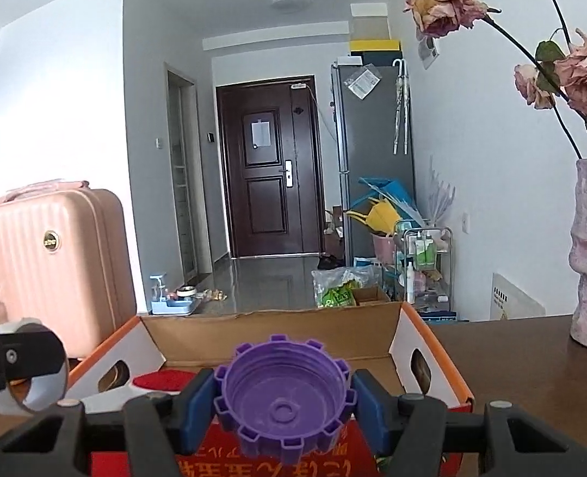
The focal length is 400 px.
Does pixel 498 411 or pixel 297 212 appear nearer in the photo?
pixel 498 411

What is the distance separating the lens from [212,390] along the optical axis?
0.412ft

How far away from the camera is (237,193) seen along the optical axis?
15.794ft

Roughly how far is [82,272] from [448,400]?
1.450 feet

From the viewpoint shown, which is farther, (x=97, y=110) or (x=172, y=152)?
(x=172, y=152)

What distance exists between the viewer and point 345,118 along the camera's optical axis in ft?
9.55

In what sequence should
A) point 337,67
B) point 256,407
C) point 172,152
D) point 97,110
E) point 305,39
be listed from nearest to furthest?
point 256,407, point 97,110, point 337,67, point 172,152, point 305,39

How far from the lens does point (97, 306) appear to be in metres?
0.48

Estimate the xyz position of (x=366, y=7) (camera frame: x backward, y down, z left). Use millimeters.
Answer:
(-3312, -2175, -679)

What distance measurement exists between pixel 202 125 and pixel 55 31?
1.95 metres

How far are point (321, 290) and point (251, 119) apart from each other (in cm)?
269.4

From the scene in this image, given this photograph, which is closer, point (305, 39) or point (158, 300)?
point (158, 300)

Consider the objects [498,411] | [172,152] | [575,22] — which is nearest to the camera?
[498,411]

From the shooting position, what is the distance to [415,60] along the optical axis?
2.45 metres

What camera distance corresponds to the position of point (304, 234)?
4818 millimetres

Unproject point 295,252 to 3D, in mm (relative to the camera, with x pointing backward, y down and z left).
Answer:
(-4866, 163, -19)

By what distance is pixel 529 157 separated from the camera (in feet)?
3.50

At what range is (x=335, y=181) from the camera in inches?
184.02

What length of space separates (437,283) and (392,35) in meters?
2.33

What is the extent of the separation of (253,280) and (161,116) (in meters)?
1.77

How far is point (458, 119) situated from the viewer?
5.646 ft

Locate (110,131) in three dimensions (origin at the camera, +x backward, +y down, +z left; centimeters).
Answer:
(-260.7, -78.4, 128.2)

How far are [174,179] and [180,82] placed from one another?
40.64 inches
